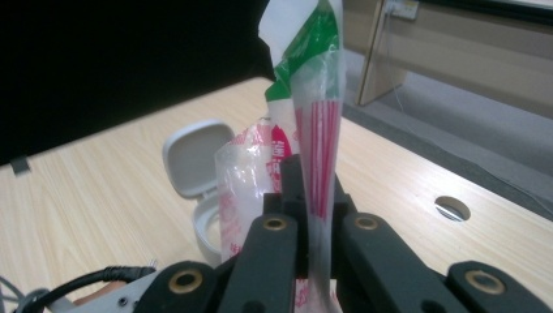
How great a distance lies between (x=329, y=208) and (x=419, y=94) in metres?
2.257

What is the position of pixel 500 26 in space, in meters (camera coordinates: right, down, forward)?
(0.974, -0.564, 1.224)

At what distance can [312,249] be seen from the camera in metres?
0.078

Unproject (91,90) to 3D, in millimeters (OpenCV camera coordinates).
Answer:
(-555, -199, 849)

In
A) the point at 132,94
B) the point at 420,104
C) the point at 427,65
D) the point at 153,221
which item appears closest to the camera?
the point at 153,221

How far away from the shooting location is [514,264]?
1.175ft

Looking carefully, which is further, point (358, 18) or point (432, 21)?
point (358, 18)

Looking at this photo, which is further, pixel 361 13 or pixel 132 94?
pixel 361 13

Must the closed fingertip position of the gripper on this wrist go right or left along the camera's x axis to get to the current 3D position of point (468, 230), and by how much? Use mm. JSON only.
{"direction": "right", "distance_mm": 264}

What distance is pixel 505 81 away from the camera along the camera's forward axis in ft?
4.301

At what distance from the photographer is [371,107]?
1.880 meters

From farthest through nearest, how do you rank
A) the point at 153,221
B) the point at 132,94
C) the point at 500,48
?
the point at 500,48
the point at 132,94
the point at 153,221

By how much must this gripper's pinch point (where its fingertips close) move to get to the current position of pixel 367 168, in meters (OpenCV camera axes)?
(0.149, 0.015, 0.378)

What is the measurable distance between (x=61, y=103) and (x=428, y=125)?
1.811 metres

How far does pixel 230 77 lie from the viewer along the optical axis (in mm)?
1192

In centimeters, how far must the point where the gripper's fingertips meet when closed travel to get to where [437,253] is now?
34.7

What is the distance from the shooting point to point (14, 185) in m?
0.443

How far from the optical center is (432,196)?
1.460 feet

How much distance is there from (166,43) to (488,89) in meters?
1.468

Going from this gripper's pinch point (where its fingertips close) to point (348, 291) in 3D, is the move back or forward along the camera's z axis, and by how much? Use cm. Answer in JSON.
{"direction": "back", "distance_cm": 4.3}

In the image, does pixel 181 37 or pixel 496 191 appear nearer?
pixel 181 37

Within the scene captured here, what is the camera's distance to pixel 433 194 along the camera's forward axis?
448 mm

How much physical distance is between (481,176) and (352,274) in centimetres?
168.4

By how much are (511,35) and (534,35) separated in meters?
0.072

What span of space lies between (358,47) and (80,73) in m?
1.435

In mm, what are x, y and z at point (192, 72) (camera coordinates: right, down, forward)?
(-314, -316, 1064)

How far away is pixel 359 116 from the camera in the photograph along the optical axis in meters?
1.794
